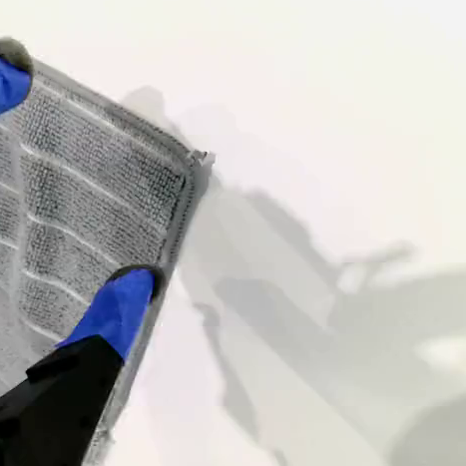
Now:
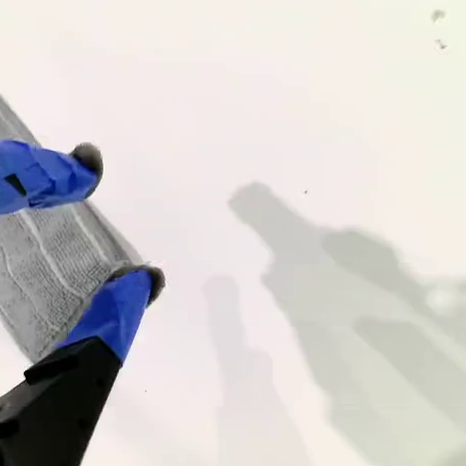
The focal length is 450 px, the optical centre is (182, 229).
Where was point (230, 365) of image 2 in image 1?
out of view
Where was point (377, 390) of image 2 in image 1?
out of view
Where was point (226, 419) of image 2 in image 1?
out of view
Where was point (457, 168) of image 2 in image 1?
out of view
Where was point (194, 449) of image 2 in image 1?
out of view
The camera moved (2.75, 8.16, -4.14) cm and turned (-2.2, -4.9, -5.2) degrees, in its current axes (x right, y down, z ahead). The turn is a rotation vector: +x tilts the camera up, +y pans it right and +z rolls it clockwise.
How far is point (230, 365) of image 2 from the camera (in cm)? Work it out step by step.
In image 1: out of view, so can't triangulate
Estimated depth ~ 21.8 cm
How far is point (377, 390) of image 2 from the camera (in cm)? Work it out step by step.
In image 1: out of view, so can't triangulate
Estimated depth ~ 17.7 cm
